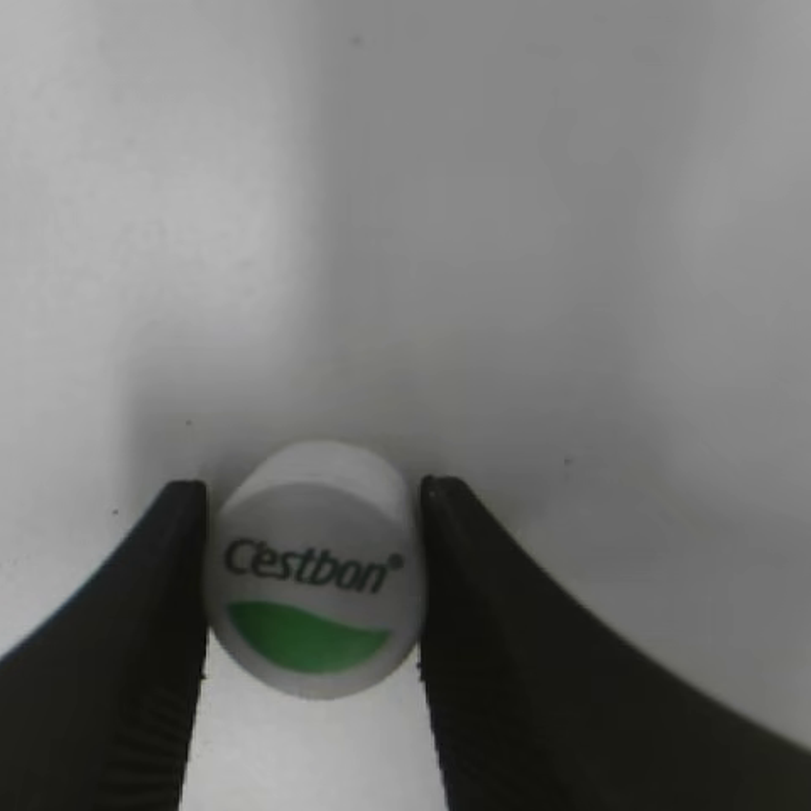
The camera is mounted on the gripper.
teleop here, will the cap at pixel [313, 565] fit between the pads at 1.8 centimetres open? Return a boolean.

False

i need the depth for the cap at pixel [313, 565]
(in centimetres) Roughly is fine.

11 centimetres.

